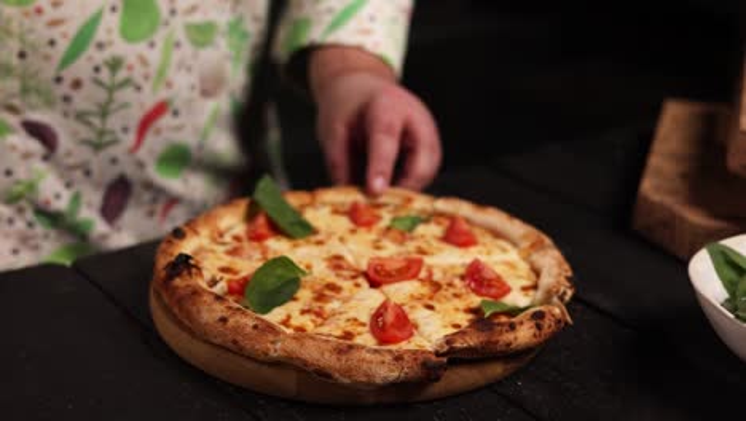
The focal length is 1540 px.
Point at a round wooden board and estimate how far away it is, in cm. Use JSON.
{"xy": [310, 383], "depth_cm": 101.8}
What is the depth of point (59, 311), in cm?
112.9
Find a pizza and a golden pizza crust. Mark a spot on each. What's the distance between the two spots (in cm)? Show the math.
Pizza: pixel (362, 281), depth ~ 114.1 cm
Golden pizza crust: pixel (341, 353), depth ~ 101.1 cm
Offset in the image plane ~ 4.3 cm
Depth offset = 114.1 - 101.1 = 13.0 cm
Straight-line distance = sqrt(offset in the image plane**2 + depth offset**2) = sqrt(4.3**2 + 13.0**2) = 13.7 cm
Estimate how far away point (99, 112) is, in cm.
137.9
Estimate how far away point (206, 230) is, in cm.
120.3
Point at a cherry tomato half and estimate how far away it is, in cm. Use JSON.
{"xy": [392, 270], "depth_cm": 114.1}
